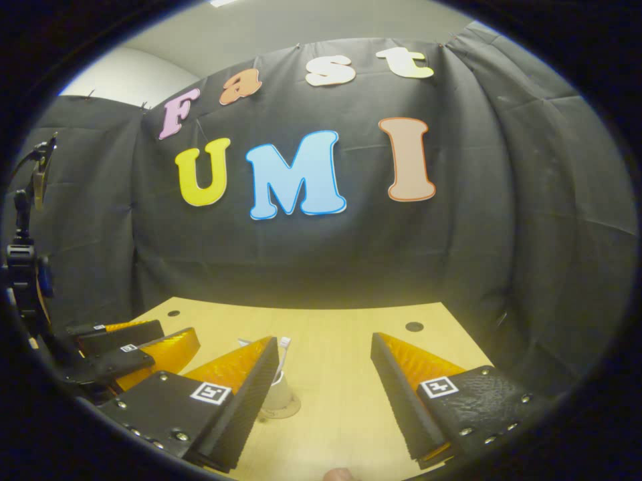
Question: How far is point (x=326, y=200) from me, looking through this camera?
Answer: 661 millimetres.

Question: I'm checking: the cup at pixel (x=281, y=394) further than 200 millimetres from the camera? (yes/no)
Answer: Yes.

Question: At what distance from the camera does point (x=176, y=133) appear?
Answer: 783 millimetres.

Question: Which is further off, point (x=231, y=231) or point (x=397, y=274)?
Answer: Point (x=231, y=231).

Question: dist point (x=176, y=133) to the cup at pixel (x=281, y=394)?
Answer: 1261 millimetres.

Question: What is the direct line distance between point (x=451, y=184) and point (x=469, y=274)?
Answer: 337 millimetres.

